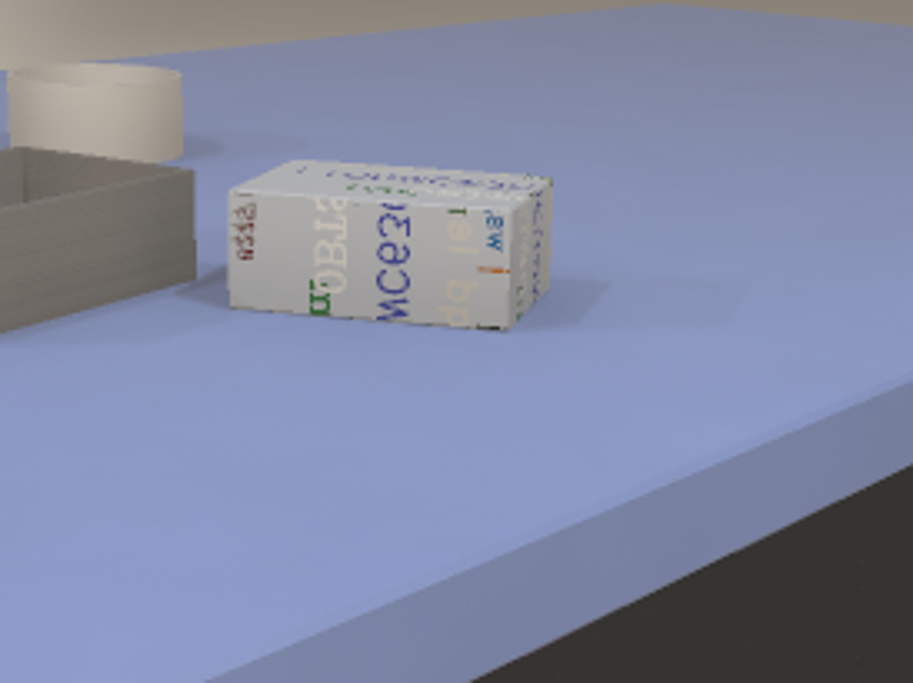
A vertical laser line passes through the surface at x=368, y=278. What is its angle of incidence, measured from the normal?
90°
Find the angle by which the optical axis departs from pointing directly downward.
76°
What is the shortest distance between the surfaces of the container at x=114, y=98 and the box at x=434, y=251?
0.22 meters
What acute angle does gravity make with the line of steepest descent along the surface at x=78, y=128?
0°
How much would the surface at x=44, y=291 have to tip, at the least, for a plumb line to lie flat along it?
0°
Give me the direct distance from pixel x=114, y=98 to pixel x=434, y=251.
0.31 meters
